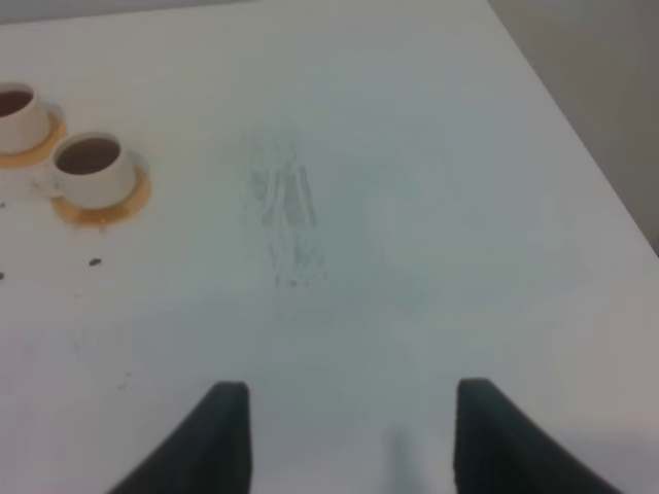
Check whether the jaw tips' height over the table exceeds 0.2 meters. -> yes
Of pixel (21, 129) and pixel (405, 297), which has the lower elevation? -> pixel (405, 297)
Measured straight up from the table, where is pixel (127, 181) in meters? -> 0.021 meters
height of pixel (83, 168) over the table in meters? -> 0.025 meters
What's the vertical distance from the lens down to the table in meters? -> 0.354 meters
